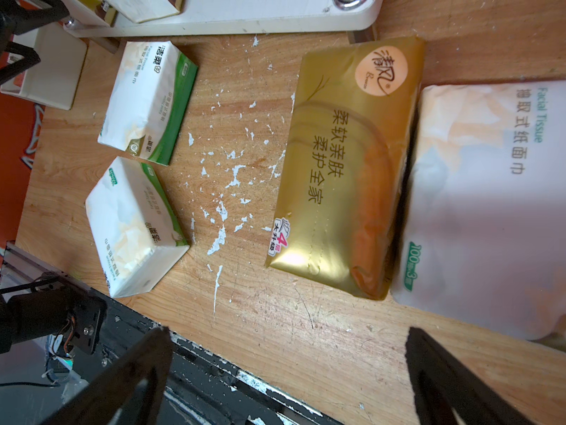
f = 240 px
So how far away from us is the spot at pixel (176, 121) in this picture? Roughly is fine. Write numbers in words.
Thirty-three centimetres.
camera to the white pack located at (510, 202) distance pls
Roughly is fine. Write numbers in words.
Twelve centimetres.
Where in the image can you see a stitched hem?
No stitched hem in view.
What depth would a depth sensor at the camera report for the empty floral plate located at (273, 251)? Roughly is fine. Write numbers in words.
Not in this picture.
